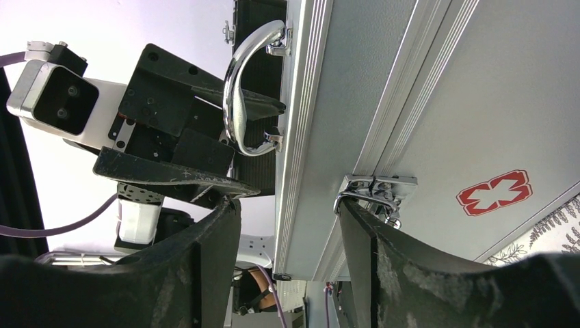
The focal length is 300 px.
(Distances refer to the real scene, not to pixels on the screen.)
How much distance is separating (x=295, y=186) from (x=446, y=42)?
3.42 inches

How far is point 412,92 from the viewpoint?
0.358ft

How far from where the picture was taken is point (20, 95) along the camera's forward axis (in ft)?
0.631

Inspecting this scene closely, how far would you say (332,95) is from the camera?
0.358ft

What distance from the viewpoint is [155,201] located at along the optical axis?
1.311ft

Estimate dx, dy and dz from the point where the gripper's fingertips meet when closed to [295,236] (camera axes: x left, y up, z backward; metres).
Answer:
(-0.003, -0.025, -0.035)

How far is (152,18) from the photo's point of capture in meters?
0.784

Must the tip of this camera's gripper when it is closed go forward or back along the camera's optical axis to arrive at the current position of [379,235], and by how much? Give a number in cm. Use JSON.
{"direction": "back", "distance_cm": 5.6}

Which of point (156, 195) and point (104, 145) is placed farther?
point (156, 195)

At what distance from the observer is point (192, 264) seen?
80 mm

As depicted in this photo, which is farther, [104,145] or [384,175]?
[104,145]

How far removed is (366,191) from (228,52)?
31.21 inches

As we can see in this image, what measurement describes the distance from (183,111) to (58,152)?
831mm

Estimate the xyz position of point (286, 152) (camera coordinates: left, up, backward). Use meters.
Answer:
(0.003, 0.007, -0.133)

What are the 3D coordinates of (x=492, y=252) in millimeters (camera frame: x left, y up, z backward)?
(-144, -62, -212)

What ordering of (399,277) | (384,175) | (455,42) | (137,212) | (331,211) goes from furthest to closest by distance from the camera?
(137,212), (331,211), (384,175), (455,42), (399,277)

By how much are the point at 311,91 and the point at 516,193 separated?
133mm

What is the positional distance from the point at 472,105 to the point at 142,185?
22.7 cm

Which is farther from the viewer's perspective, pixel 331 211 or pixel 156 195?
pixel 156 195

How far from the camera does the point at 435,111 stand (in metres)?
0.116

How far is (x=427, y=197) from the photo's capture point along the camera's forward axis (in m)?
0.159

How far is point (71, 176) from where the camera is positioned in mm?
875

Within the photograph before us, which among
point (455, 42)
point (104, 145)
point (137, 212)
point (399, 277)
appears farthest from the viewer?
point (137, 212)

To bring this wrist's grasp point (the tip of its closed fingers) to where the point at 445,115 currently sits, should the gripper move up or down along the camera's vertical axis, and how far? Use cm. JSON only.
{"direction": "up", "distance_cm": 3.9}

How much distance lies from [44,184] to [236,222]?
1.044 m

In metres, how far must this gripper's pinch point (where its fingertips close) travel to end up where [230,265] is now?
0.042

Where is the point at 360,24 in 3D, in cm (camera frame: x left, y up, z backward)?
(-2.0, 4.4, -9.0)
